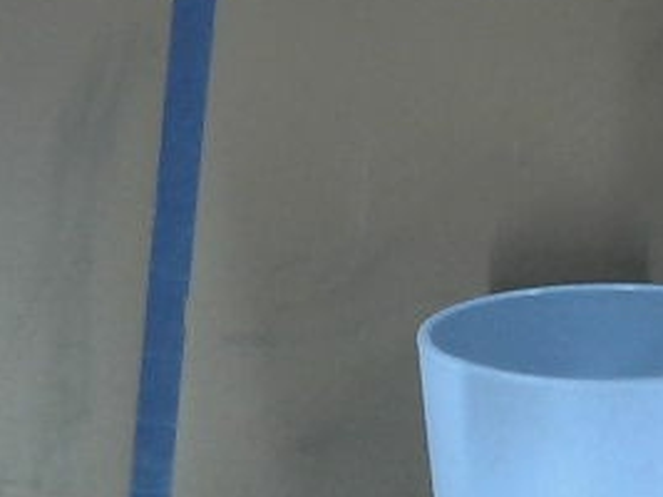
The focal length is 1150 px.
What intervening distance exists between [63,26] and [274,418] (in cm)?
10.7

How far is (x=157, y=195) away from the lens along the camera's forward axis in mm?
281

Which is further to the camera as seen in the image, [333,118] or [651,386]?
[333,118]

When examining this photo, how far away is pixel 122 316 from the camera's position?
28.3 cm

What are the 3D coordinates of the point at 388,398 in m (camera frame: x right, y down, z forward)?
(0.014, 0.037, 0.281)

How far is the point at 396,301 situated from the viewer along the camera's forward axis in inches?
11.01

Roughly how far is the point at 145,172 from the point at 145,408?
0.057 meters

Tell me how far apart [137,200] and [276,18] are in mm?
55

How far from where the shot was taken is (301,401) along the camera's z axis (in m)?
0.282

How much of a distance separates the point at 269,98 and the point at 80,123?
4.5 centimetres

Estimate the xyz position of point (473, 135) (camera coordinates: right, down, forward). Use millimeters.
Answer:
(34, -27, 276)

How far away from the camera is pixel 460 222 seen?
27.7cm

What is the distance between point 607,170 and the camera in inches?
10.81

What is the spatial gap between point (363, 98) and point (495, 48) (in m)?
0.034

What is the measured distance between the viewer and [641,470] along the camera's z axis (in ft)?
0.679

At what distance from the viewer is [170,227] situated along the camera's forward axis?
281 millimetres

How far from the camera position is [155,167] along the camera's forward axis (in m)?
0.280

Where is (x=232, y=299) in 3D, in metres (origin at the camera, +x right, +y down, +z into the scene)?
(-0.024, 0.012, 0.282)

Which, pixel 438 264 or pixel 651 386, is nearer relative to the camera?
pixel 651 386

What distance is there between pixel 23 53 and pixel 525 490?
157 mm
